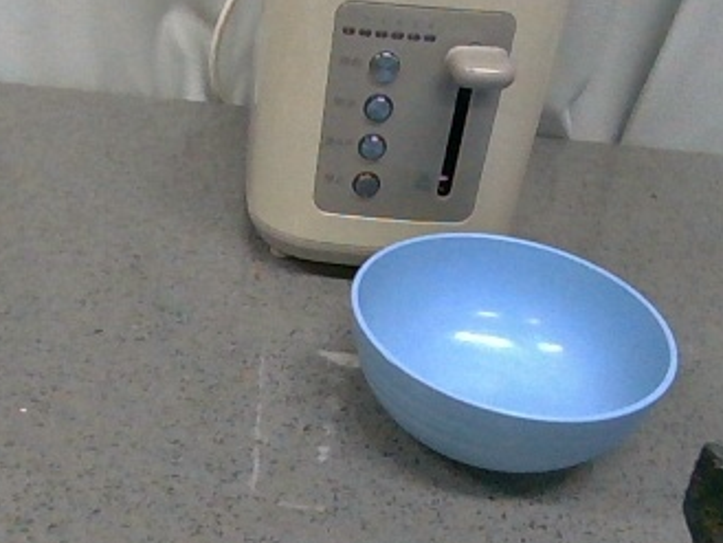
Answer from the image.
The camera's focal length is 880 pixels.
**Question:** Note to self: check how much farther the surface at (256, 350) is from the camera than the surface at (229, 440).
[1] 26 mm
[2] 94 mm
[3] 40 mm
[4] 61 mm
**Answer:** 4

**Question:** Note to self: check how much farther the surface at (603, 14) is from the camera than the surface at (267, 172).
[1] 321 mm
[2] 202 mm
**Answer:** 2

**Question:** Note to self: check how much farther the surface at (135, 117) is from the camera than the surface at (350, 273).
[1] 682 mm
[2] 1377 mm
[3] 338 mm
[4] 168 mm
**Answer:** 4

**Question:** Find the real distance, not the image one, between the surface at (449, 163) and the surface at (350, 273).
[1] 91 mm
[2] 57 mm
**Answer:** 1

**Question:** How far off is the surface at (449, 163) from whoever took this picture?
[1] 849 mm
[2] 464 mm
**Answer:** 2

